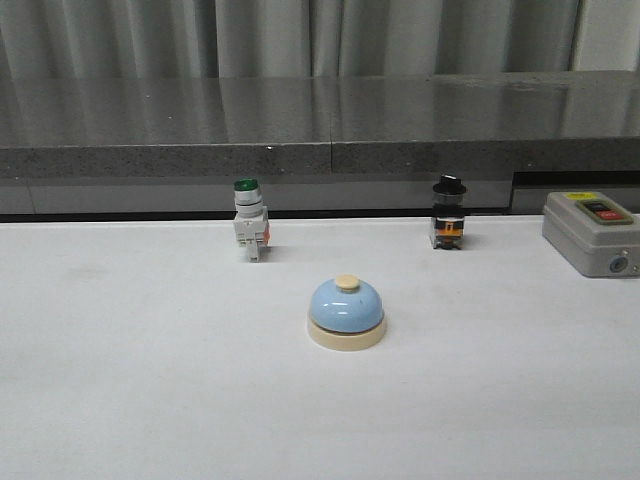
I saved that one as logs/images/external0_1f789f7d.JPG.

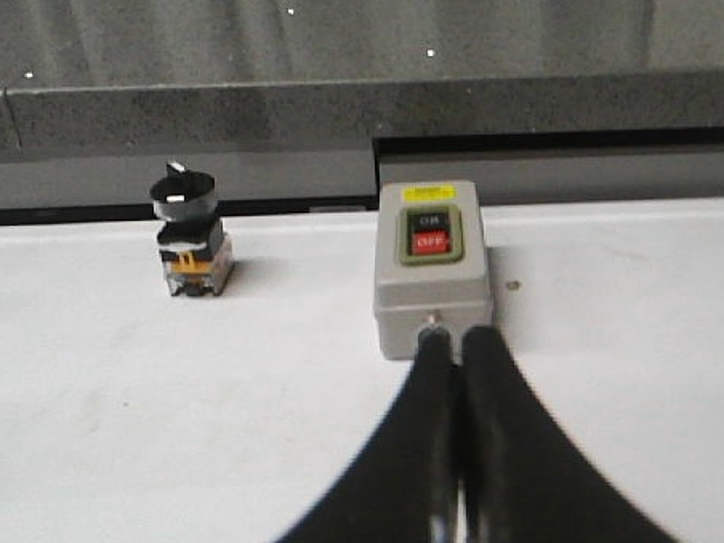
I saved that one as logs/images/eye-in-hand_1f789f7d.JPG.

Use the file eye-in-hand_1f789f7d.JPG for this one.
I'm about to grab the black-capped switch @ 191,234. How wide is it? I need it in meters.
It's about 0.036 m across.

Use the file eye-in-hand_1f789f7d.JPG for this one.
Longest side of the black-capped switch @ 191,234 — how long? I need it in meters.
Estimated 0.075 m.

